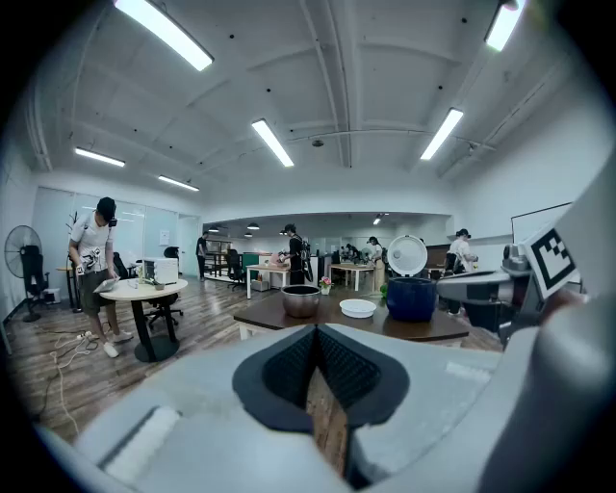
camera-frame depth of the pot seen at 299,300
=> around 0.703 m
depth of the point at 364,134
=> around 2.319 m
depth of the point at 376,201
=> around 3.247 m
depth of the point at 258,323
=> around 0.647 m
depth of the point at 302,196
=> around 3.724 m
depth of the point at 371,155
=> around 2.953 m
